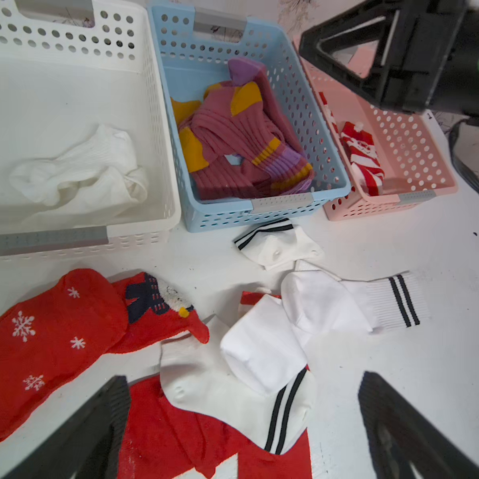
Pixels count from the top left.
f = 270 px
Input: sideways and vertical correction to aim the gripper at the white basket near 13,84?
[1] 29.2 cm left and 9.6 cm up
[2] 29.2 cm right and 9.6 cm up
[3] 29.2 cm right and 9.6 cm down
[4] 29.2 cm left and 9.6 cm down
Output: 1
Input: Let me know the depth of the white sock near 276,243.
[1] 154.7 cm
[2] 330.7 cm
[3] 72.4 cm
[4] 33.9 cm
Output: 4
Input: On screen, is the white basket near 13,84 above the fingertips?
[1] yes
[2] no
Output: 1
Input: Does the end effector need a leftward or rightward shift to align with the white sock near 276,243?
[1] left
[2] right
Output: 2
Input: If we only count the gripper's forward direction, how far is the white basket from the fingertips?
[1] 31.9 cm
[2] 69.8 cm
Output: 1
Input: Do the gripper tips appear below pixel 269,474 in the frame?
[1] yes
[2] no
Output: 2
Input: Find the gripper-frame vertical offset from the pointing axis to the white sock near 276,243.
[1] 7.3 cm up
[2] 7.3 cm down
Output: 2
